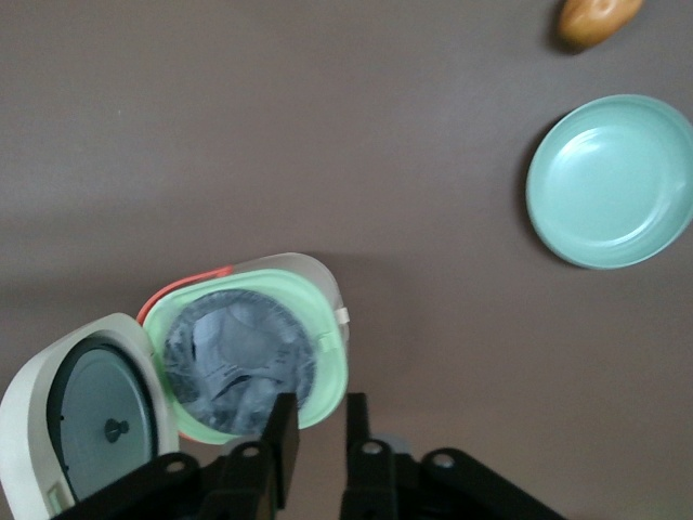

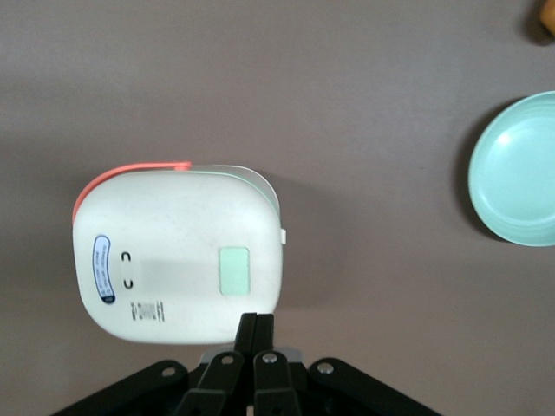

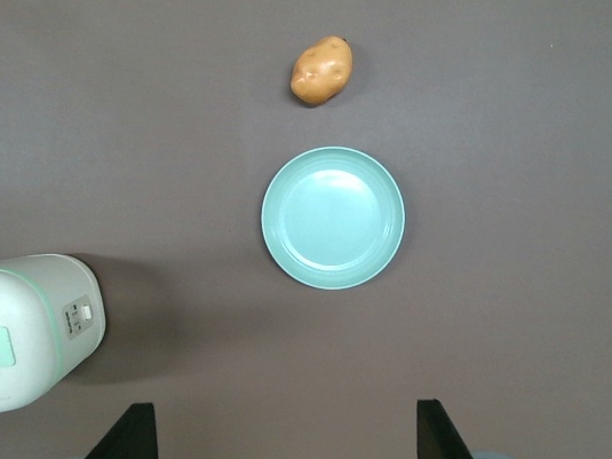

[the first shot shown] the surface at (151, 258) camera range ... 0.542 metres
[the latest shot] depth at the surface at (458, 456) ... 0.102 metres
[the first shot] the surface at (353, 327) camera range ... 0.547 metres
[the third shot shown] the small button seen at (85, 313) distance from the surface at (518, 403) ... 0.642 metres
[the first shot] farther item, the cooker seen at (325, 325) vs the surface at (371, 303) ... The surface at (371, 303)
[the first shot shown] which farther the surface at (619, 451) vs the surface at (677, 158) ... The surface at (619, 451)
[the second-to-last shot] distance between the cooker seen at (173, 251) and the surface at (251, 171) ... 0.162 metres
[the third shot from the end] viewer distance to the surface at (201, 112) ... 0.510 metres
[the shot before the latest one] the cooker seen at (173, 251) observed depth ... 0.284 metres
